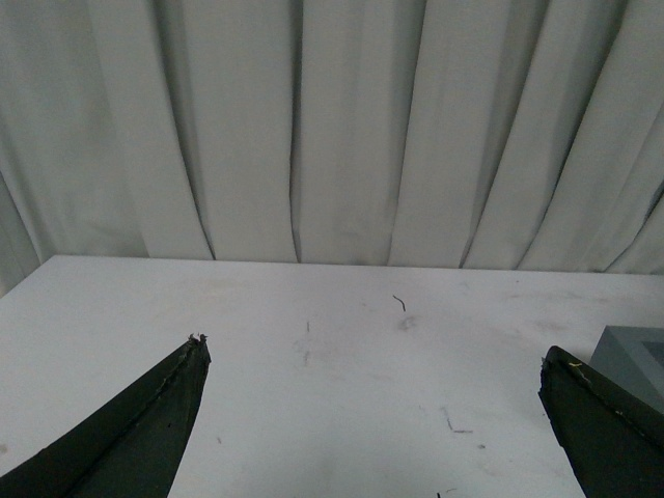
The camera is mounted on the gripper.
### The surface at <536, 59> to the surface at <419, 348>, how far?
About 34.0 cm

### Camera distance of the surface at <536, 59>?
About 43.8 cm

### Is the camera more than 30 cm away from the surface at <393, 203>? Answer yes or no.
Yes

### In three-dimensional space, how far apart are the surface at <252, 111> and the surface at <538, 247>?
About 43.6 cm

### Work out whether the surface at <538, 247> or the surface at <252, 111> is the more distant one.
The surface at <538, 247>

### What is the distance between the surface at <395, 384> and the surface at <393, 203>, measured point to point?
About 23.5 cm

